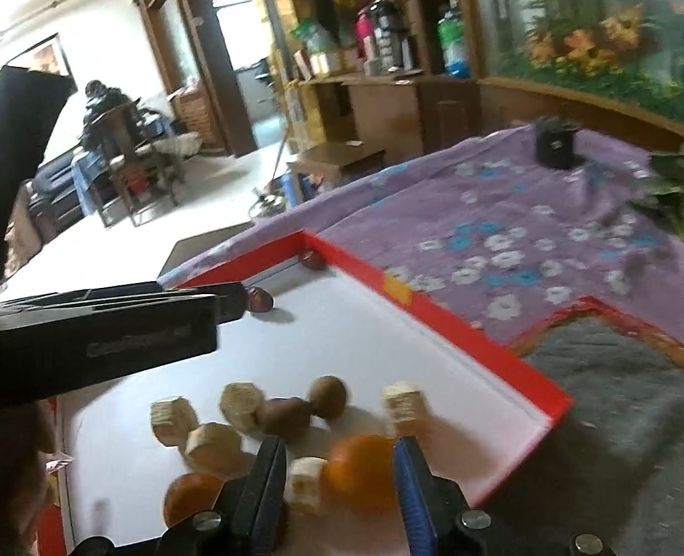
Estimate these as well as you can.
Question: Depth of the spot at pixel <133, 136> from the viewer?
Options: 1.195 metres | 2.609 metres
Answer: 2.609 metres

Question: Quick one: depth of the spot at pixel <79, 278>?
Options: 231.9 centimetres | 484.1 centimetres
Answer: 231.9 centimetres

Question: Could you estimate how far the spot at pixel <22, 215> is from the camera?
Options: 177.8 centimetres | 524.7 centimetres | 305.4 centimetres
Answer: 305.4 centimetres

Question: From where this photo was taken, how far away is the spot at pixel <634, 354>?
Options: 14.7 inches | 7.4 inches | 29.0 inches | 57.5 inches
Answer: 7.4 inches

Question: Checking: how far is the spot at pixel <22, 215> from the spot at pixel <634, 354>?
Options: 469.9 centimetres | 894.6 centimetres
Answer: 469.9 centimetres

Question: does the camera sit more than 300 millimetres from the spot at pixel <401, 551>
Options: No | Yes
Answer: No

